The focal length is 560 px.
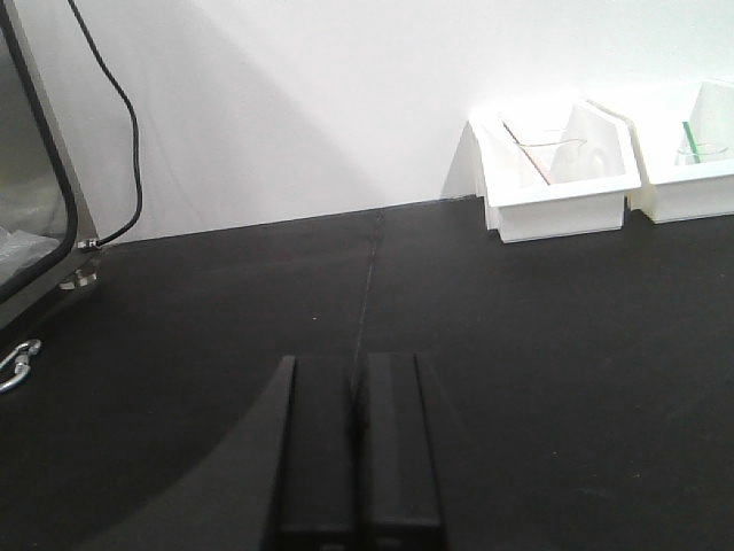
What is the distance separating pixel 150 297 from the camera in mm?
699

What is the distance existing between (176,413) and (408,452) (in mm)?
413

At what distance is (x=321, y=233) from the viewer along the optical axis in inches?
31.81

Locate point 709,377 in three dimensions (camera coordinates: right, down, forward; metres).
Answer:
(0.239, 0.085, 0.385)

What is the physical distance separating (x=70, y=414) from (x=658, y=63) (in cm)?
80.7

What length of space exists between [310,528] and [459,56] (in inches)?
31.03

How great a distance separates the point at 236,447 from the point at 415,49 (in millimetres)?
773

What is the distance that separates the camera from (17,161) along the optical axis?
2.280 ft

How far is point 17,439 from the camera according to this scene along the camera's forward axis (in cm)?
46.2

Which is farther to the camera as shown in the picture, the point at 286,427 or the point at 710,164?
the point at 710,164

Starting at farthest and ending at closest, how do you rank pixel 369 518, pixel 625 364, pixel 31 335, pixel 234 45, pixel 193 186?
1. pixel 193 186
2. pixel 234 45
3. pixel 31 335
4. pixel 625 364
5. pixel 369 518

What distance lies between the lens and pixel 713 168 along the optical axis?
0.584 meters

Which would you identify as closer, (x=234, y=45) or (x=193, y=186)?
(x=234, y=45)

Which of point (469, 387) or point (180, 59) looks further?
point (180, 59)

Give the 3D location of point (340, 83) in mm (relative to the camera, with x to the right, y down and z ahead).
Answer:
(-21, -240, 812)

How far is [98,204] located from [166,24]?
0.310m

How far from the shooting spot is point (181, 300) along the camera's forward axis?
2.208 feet

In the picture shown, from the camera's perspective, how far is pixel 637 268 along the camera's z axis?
54.4 cm

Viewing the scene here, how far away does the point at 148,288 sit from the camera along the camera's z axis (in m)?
0.730

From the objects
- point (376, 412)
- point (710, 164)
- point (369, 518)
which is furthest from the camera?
point (710, 164)

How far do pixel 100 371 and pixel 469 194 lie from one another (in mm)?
552

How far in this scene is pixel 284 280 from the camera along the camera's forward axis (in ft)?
2.210

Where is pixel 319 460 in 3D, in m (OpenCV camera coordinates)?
(-0.005, 0.031, 0.085)
